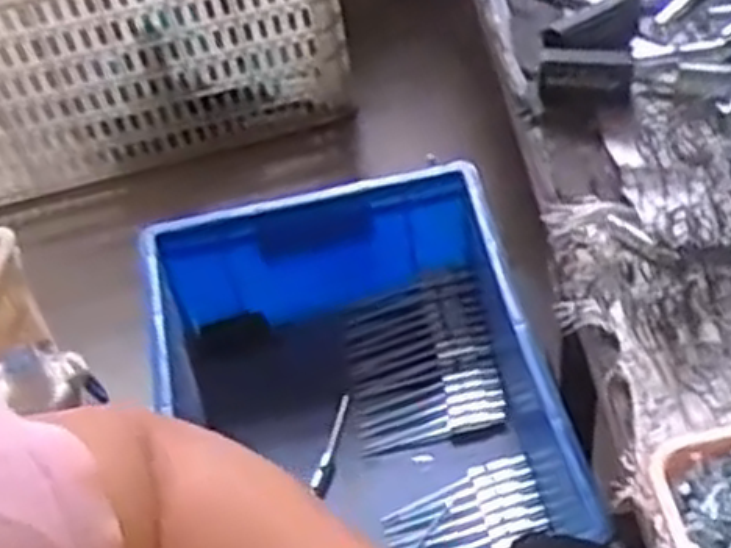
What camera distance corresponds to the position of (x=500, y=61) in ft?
2.584

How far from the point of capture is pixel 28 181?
5.363 ft

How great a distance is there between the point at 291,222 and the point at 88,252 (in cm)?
72.9

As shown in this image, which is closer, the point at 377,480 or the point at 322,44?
the point at 377,480

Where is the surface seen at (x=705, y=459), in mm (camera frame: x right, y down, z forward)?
(158, 86, 481)

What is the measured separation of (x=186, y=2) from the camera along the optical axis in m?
1.483

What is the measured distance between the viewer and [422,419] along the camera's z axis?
0.947 meters

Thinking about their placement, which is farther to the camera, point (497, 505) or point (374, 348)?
point (374, 348)

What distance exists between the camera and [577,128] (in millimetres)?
705

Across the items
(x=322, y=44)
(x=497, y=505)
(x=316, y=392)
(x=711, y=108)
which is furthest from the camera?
(x=322, y=44)

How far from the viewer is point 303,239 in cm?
98.6

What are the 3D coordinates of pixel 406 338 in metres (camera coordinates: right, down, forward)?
(0.040, 0.061, 1.002)

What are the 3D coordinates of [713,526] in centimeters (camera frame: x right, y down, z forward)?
(15.5, 11.3, 45.8)

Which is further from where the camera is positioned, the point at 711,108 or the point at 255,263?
the point at 255,263

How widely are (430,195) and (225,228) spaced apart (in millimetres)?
183

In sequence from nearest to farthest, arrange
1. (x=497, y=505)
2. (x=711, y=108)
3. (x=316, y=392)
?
1. (x=711, y=108)
2. (x=497, y=505)
3. (x=316, y=392)

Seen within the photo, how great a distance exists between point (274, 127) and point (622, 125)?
3.387 feet

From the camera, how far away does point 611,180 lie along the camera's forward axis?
2.164 ft

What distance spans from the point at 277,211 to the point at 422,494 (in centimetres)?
27.8

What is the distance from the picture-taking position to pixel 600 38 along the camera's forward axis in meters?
0.729

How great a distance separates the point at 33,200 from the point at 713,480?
135.6 cm

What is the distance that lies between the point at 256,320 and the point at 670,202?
50.4cm

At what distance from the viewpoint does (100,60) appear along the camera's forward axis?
1.512 metres
